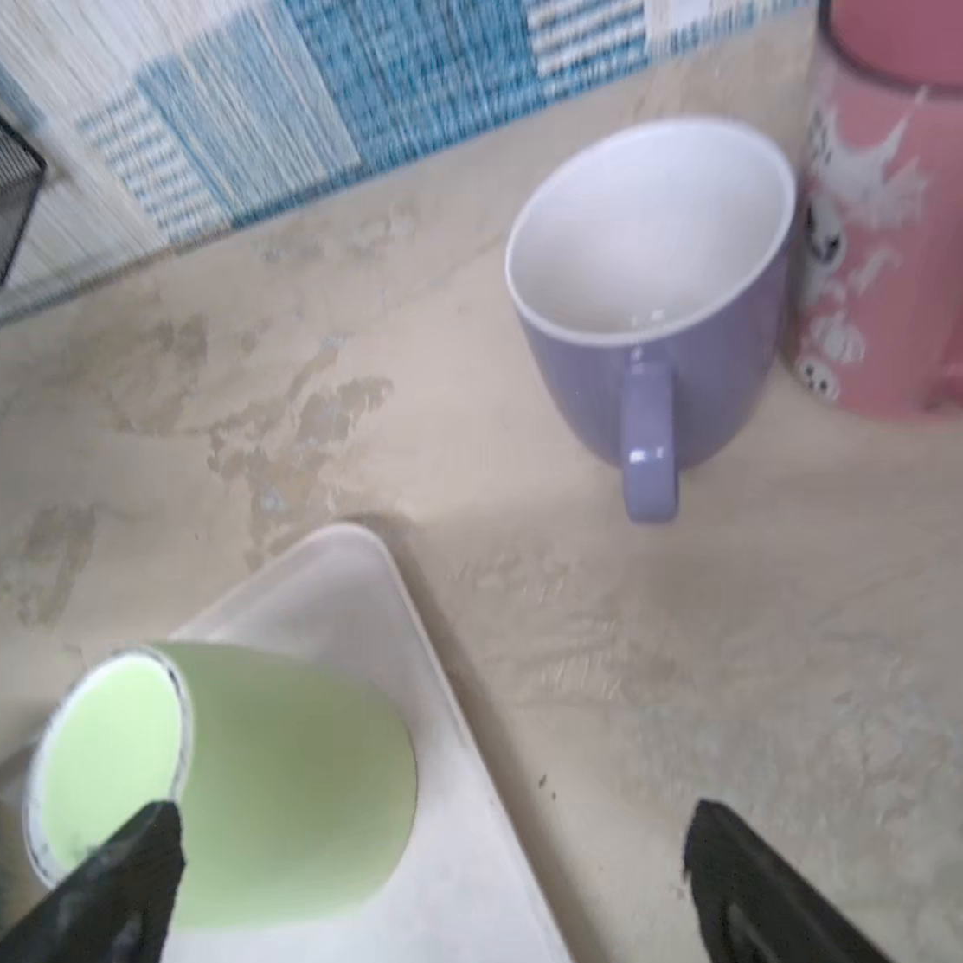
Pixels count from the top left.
> in the photo, does the tray at column 446, row 957 have to go down or up to get to the light green mug at column 227, row 729?
Up
> Which sideways direction is away from the light green mug at column 227, row 729 for the gripper, left or right?
Right
> Toward which side of the frame must the tray at column 446, row 957 be moved to get to the light green mug at column 227, row 729? Say left or right.
Left
> After the gripper moves 2 cm in its pointing direction, are the fingertips beyond the point level with the tray at column 446, row 957? Yes or no?
No
